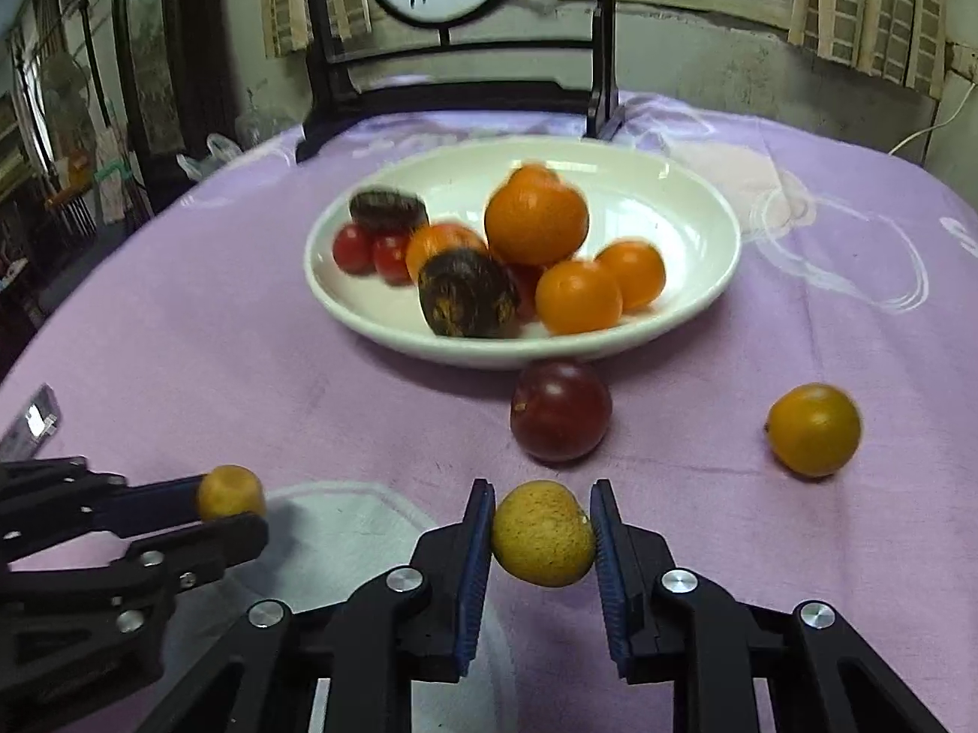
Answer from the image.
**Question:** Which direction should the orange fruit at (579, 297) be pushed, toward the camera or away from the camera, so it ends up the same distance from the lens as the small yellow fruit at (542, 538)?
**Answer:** toward the camera

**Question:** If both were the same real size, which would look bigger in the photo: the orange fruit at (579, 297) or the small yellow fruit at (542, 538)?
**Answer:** the small yellow fruit

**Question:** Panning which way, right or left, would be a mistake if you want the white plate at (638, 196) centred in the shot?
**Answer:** left

